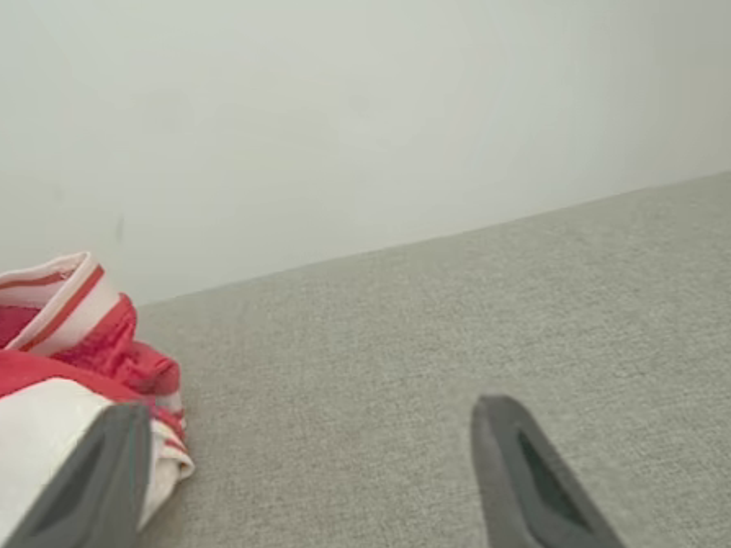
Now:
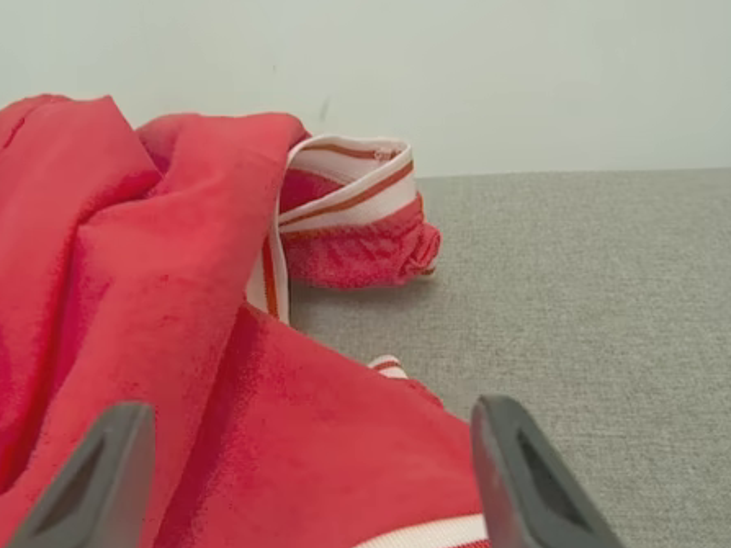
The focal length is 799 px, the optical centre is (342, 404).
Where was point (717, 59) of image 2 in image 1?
[478, 116]
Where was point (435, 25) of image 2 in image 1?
[201, 131]
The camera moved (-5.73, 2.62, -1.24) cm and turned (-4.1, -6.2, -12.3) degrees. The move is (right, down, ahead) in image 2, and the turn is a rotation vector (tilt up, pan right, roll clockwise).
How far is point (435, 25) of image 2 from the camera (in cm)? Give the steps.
Same point in image 1: (201, 131)
Lens distortion: small
With the camera's turn undone = (201, 131) rotated by (4.1, 6.2, 12.3) degrees = (354, 53)
Disparity in x = 354 - 435 = -81 px
Pixels from centre = 354 - 342 = 12 px
Depth = (focal length * move right - pixels from centre * move ahead) / disparity = (799 * (-5.73) - 12 * (-1.24)) / (-81) = (-4578.27 - (-14.88)) / (-81) = -4563.39 / (-81) = 56.3 cm
